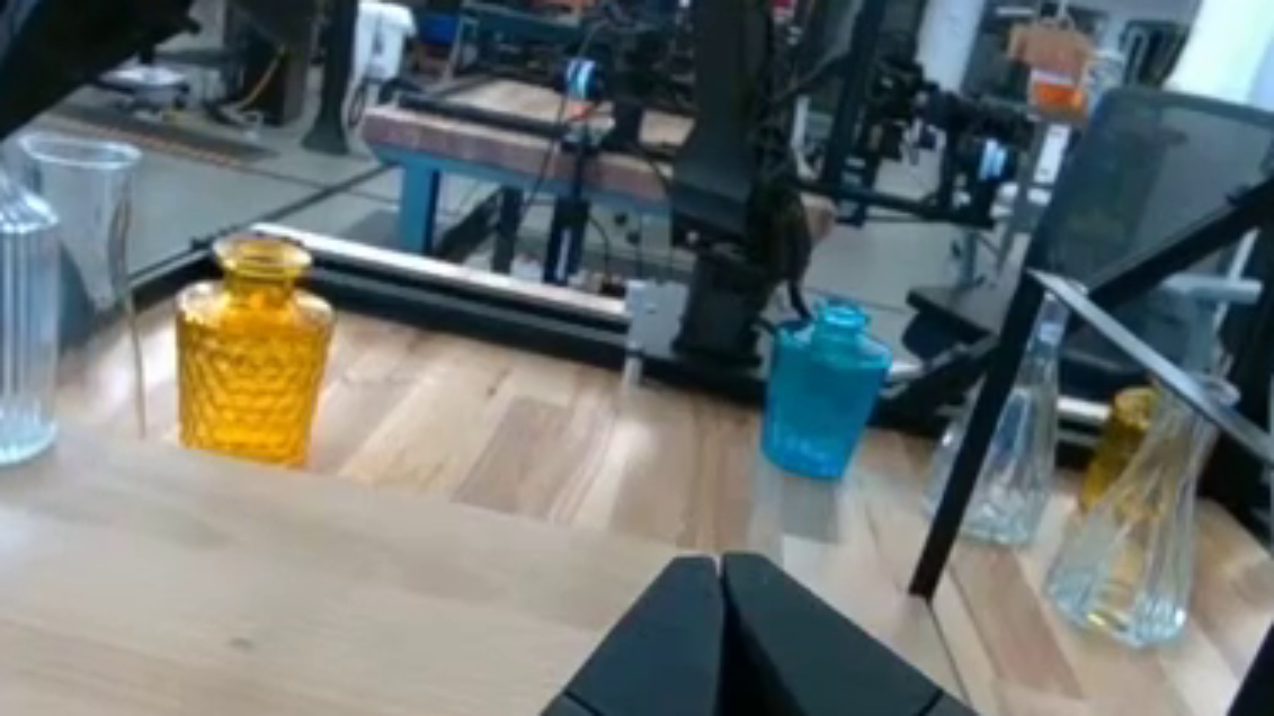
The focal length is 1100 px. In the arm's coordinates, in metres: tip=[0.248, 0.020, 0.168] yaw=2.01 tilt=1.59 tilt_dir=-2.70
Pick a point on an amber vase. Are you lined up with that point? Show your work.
Amber vase: at (258, 325)
Going straight down, the gripper lands: below the image
Offset right in the image ≈ -0.167 m
Offset up in the image ≈ 0.395 m
Image right, in the arm's axes = (cos(yaw), sin(yaw)) = (cos(2.01), sin(2.01)) = (-0.425, 0.905)
Image up, in the arm's axes = (-sin(yaw), cos(yaw)) = (-0.905, -0.425)
Move = offset right × image right + offset up × image up = -0.167 × (-0.425, 0.905) + 0.395 × (-0.905, -0.425) = (-0.287, -0.319) m
New position = tip + move = (0.248, 0.020) + (-0.287, -0.319) = (-0.039, -0.299) m
Distance to move = √((-0.287)² + (-0.319)²) = 0.429 m
Lined up (within 0.02 m)? 0.429 ≥ 0.02, so no
